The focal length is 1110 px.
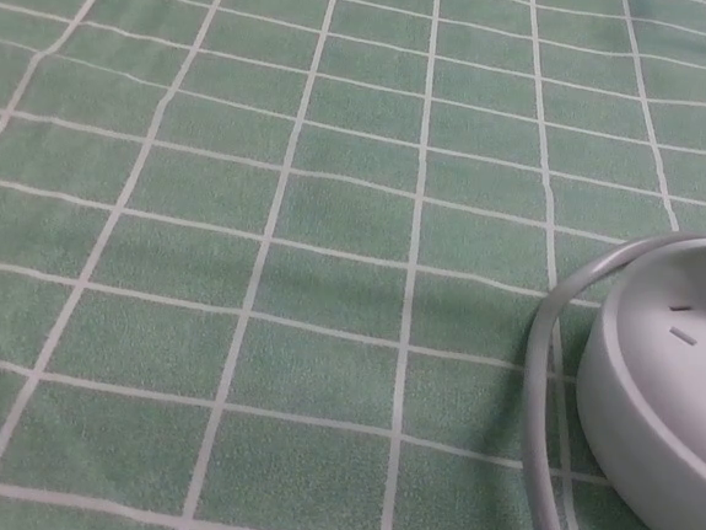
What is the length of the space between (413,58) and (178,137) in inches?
5.02

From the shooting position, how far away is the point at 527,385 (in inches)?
12.27

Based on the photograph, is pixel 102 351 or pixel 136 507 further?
pixel 102 351

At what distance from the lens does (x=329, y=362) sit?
32.1 centimetres

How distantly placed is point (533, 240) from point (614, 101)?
126 millimetres

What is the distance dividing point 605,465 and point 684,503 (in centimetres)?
2.8

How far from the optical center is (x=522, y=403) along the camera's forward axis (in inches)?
12.55

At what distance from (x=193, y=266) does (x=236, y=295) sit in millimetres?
19

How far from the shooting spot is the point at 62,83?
1.380ft

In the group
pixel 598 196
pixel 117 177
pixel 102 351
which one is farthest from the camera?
pixel 598 196

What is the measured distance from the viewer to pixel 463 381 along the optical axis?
0.322m

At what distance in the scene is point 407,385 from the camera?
1.042ft

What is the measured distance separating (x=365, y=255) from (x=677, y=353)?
0.111 metres

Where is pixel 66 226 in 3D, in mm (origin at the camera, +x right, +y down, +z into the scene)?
(-89, -12, 354)

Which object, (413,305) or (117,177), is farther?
(117,177)

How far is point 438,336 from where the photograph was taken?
0.338 m

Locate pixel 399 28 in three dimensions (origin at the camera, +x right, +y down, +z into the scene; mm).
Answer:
(21, -107, 506)

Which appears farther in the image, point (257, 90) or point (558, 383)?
point (257, 90)

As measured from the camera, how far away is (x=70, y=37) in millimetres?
451

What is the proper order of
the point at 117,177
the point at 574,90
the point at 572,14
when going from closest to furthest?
the point at 117,177, the point at 574,90, the point at 572,14

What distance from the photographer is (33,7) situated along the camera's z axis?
0.466 metres

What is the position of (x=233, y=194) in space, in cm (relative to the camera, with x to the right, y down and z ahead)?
(-4.0, -2.4, 38.1)

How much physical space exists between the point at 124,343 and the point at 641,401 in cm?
14.3
